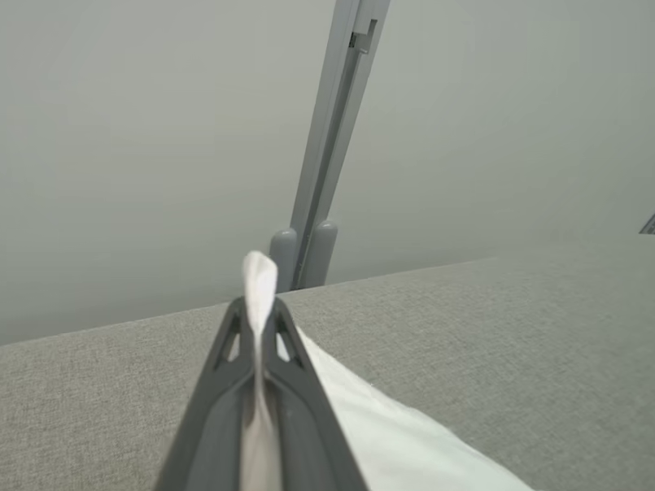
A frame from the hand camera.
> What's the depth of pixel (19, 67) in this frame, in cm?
26.8 cm.
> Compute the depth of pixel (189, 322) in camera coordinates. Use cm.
24.3 cm.
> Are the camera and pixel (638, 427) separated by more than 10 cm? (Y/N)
Y.
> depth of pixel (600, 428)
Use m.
0.242 m.
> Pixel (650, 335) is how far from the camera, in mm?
356 mm.
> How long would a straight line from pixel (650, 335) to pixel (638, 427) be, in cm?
13.6 cm.
